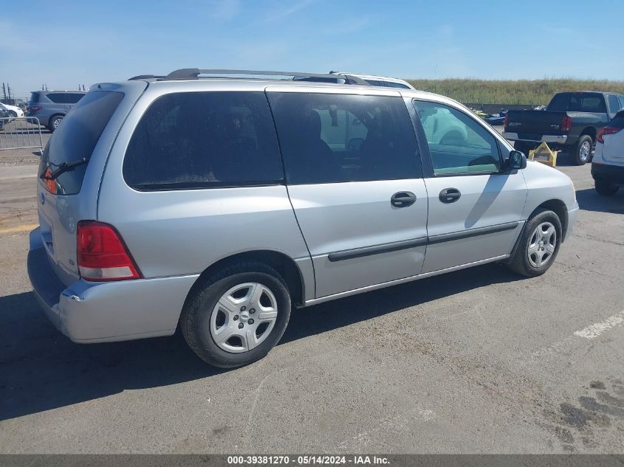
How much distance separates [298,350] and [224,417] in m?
0.96

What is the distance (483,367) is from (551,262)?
241cm

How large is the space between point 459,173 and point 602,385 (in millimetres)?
1960

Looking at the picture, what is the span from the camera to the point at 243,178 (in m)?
3.61

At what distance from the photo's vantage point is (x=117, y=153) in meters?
3.24

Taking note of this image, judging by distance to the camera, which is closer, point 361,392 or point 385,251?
point 361,392

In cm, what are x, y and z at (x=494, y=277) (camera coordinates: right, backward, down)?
(184, -566, 45)

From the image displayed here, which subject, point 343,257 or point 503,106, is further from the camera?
point 503,106

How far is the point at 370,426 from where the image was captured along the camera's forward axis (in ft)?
10.4

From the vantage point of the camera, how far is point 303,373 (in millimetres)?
3727

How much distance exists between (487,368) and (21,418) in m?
2.93

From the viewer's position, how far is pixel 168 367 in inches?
150

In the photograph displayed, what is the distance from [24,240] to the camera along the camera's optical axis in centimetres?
658

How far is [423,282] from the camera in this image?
18.0ft

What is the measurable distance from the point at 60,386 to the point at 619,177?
9.38m

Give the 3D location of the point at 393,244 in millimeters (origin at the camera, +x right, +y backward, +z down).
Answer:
(620, -4270, 85)

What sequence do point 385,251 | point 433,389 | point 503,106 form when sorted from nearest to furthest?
point 433,389
point 385,251
point 503,106

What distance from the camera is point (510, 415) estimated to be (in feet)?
10.7

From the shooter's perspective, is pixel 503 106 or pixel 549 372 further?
pixel 503 106

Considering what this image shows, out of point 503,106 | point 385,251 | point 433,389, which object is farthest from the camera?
point 503,106

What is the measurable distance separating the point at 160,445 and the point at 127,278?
934mm

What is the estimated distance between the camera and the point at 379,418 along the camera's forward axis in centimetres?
323

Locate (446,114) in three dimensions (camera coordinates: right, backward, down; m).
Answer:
(1.17, -4.88, -1.04)
